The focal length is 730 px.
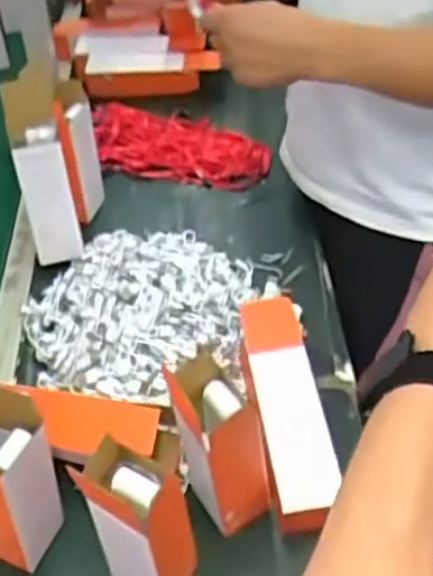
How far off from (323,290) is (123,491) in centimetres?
48.6

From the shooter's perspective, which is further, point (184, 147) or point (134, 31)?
point (134, 31)

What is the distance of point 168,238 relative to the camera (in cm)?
100.2

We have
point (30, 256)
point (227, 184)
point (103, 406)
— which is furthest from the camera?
point (227, 184)

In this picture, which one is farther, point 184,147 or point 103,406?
point 184,147

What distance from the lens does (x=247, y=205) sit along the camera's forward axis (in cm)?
114.2

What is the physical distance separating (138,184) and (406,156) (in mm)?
425

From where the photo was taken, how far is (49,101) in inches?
37.15

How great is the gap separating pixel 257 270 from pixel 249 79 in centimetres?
32.4

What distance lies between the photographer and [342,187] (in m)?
0.966

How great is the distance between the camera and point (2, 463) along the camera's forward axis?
64.0cm

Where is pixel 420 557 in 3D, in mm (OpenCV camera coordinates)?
(72, 96, 274)

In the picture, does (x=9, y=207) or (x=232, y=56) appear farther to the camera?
(x=9, y=207)

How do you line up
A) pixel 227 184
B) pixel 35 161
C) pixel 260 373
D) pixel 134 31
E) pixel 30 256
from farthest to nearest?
pixel 134 31 > pixel 227 184 > pixel 30 256 > pixel 35 161 > pixel 260 373

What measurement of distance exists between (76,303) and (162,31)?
68.0cm

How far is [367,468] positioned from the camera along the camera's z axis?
30.4 cm

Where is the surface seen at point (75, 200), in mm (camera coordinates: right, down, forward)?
(-202, -127, 1030)

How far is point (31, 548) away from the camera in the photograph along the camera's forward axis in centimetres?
74.6

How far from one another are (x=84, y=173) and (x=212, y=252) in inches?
9.08

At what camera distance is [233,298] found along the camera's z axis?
36.57 inches

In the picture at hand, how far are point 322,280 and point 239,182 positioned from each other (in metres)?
0.240

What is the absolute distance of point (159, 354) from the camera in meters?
0.870

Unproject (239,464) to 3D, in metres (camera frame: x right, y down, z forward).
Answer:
(0.022, 0.173, 0.739)
